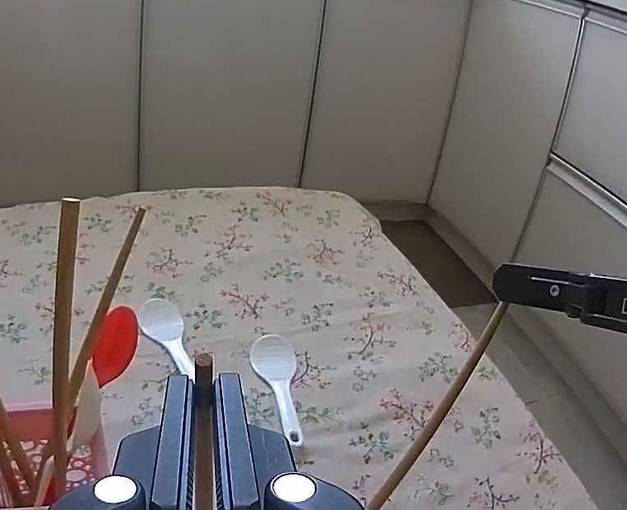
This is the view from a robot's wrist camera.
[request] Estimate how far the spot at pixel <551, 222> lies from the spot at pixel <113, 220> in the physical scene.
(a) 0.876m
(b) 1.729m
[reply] a
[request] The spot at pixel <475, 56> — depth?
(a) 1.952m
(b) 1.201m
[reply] b
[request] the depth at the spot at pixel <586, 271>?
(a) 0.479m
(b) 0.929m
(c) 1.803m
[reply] b
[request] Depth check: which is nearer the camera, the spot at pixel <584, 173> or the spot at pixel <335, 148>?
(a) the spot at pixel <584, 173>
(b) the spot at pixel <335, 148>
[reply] a
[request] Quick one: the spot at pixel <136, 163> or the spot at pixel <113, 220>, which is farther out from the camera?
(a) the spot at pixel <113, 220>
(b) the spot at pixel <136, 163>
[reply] b
